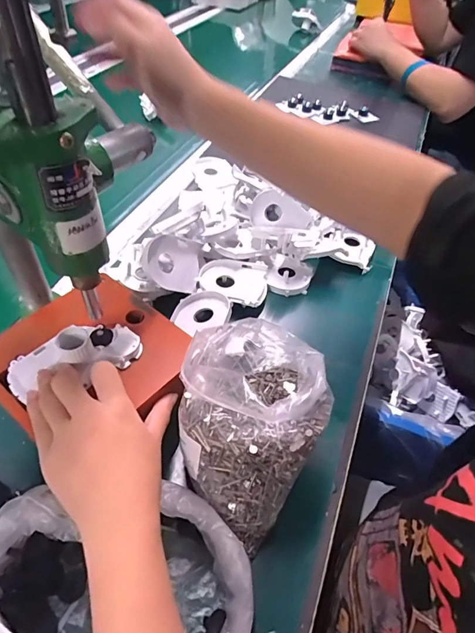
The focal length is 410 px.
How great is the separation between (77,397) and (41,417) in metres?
0.028

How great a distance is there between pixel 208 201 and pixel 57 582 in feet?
1.619

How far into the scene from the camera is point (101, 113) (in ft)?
0.997

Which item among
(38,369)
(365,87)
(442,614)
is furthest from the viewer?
(365,87)

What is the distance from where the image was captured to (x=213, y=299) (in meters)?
0.471

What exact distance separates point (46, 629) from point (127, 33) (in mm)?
433

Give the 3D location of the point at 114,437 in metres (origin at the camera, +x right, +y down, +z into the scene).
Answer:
(-0.085, 0.084, 0.279)

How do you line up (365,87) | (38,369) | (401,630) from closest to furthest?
1. (401,630)
2. (38,369)
3. (365,87)

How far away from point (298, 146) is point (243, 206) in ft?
0.769

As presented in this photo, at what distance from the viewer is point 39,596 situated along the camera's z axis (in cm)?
29.1

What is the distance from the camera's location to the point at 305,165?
0.349m

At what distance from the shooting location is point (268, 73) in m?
2.087

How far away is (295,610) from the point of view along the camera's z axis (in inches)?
11.88

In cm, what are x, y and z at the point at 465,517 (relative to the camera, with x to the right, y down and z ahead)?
(11.3, 10.0, 20.2)

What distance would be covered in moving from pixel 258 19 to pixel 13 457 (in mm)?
1792

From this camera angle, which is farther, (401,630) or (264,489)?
(264,489)

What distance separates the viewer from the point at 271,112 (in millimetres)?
335

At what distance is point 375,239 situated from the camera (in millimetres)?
371

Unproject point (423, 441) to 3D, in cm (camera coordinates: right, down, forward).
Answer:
(26.4, 17.8, 57.7)

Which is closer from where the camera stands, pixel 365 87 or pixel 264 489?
pixel 264 489

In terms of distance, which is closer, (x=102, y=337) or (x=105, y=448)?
(x=105, y=448)

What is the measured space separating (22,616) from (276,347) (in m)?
0.267

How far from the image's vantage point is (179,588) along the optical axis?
1.001 ft
